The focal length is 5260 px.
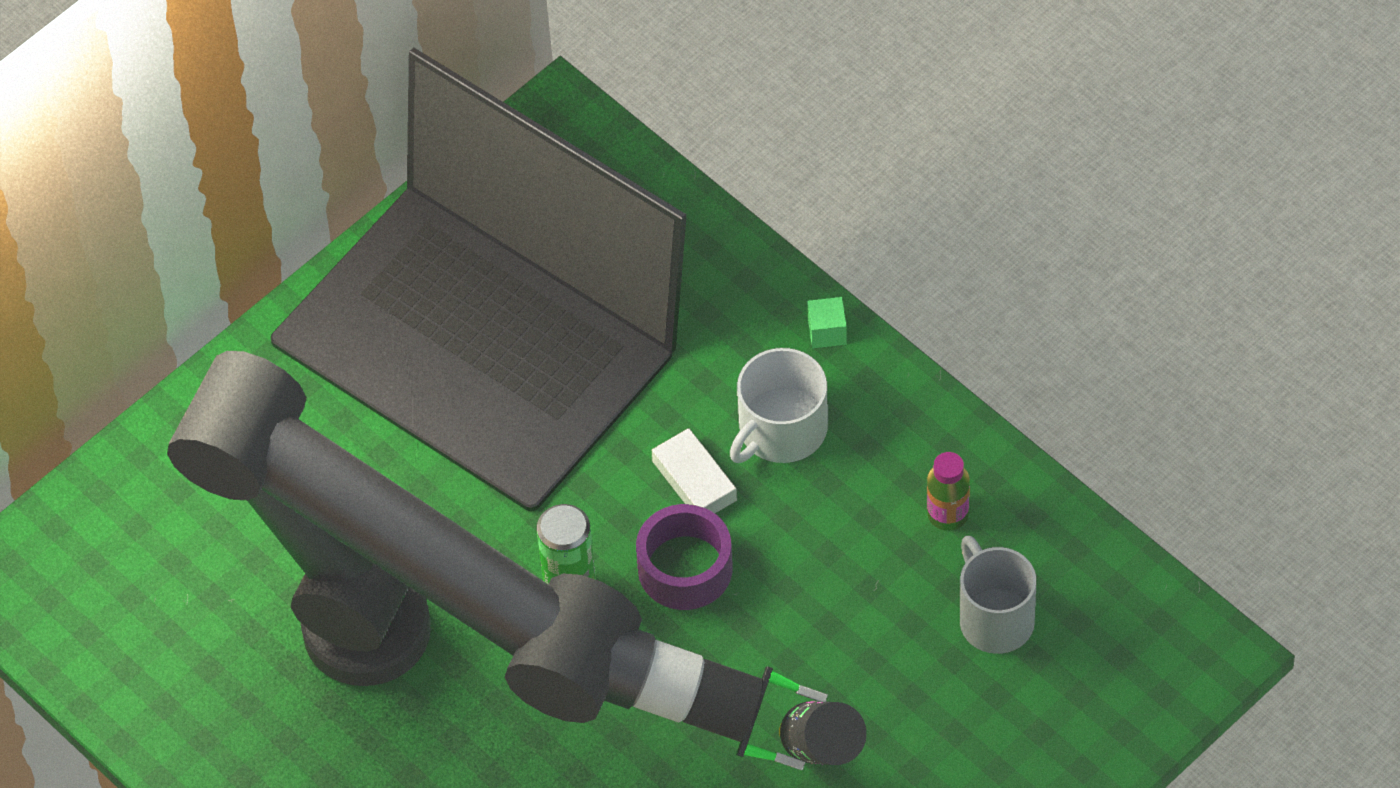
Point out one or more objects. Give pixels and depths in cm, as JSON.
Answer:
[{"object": "bottle", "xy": [948, 492], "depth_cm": 529.7}, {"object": "laptop", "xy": [498, 293], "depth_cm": 551.2}]

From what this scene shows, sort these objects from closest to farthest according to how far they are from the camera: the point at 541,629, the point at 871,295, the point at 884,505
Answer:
the point at 541,629
the point at 884,505
the point at 871,295

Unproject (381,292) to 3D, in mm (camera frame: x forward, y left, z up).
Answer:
(5519, 334, 106)

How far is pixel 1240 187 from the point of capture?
6.557m

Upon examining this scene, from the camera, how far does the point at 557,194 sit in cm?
541.2

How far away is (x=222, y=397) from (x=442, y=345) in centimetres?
50.2

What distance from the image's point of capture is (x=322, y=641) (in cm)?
527.4

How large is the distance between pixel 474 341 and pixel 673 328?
213 mm

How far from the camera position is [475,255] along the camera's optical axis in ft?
18.169

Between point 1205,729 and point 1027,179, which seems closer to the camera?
point 1205,729

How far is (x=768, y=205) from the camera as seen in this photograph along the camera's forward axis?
258.53 inches

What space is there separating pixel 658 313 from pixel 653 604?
31.6 centimetres

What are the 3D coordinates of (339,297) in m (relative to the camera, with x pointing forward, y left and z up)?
(5.517, 0.378, 0.101)

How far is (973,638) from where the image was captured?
5.272 metres

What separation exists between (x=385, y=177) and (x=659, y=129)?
1050 millimetres

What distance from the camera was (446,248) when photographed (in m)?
5.545

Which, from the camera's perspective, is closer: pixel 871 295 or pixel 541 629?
pixel 541 629

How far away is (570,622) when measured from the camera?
5.032 m
